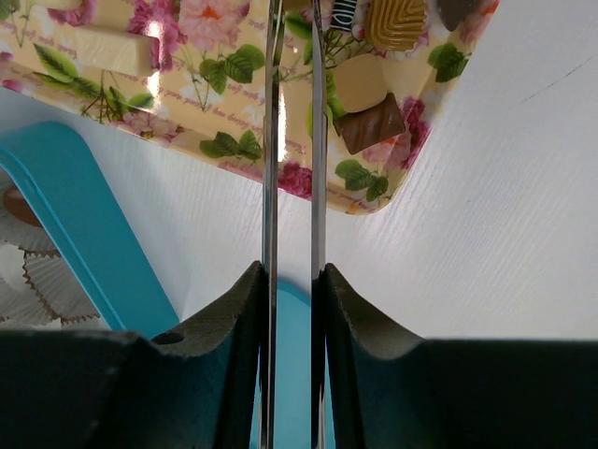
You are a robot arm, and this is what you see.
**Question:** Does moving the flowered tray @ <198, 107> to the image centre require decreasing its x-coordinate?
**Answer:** no

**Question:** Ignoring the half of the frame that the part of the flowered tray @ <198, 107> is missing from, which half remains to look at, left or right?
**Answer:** left

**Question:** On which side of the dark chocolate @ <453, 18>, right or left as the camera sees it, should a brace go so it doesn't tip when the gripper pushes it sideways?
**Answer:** right

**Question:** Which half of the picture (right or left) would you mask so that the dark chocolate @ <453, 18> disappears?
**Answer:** right

